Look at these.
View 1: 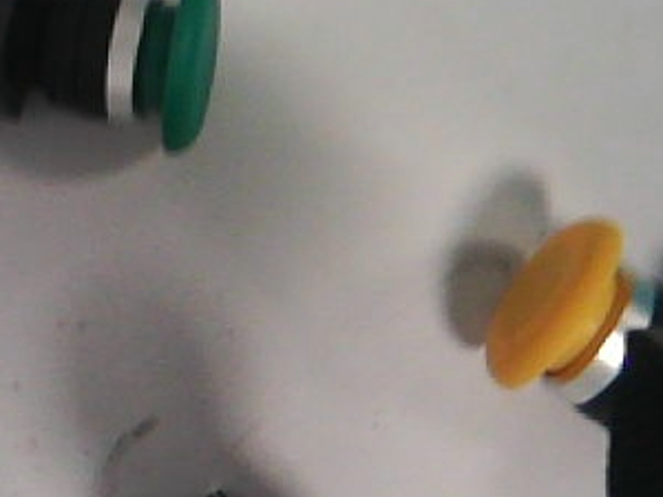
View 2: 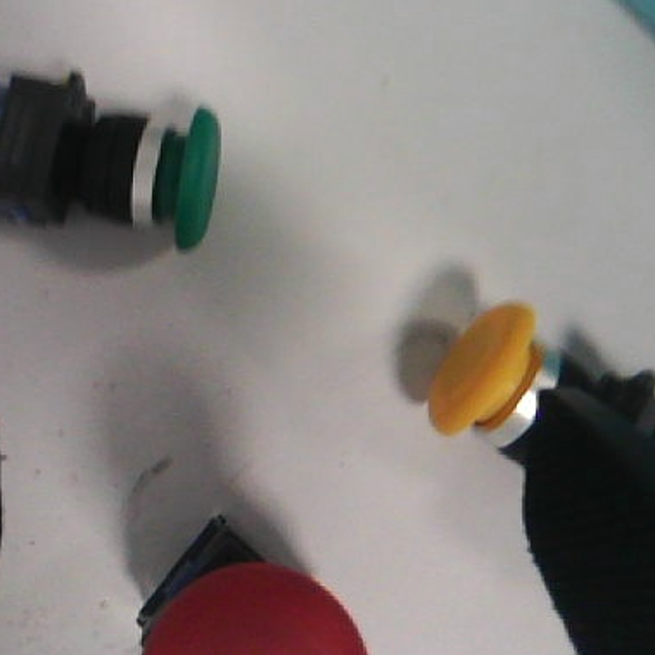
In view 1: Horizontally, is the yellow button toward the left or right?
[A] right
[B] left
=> A
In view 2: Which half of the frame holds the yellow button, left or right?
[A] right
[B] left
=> A
